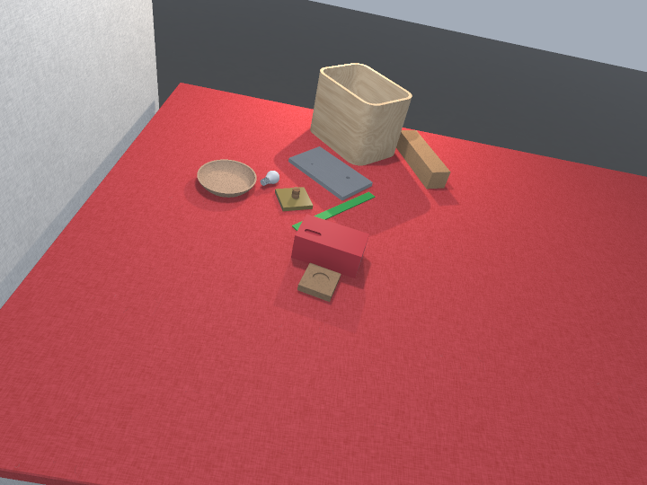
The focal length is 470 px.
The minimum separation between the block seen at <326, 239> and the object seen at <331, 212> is 13mm.
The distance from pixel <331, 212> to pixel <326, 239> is 178mm.
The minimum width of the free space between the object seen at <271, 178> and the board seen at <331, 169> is 82mm.
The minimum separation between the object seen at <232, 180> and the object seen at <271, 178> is 11mm.
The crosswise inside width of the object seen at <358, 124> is 157mm.
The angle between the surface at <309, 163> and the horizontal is 0 degrees.
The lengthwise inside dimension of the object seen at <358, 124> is 215mm.
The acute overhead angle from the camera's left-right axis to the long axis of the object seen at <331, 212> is 42 degrees.
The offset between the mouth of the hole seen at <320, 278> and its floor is 4mm.
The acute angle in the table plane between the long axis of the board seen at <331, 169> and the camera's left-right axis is 45 degrees.
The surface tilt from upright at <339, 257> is 0 degrees.
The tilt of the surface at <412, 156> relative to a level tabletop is 89 degrees.
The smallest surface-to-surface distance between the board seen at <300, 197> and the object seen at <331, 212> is 24mm.
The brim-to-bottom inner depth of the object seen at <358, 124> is 172mm.
